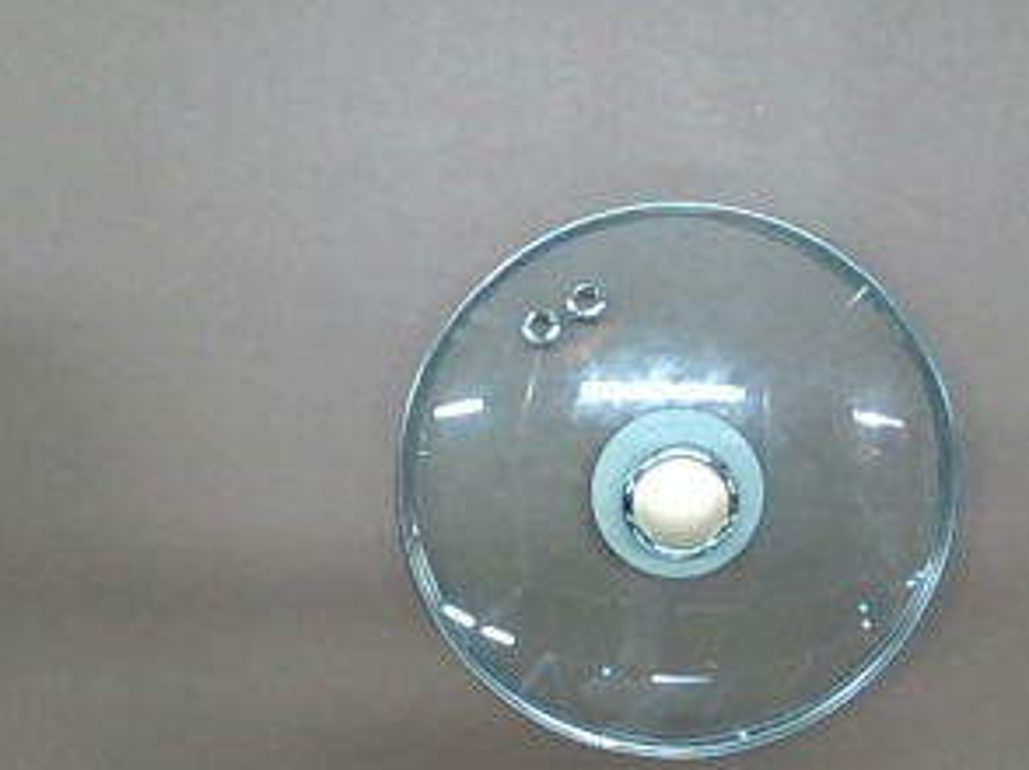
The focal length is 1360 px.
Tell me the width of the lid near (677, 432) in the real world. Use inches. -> 9.4 in
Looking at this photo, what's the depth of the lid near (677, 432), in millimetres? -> Roughly 569 mm from the viewpoint.
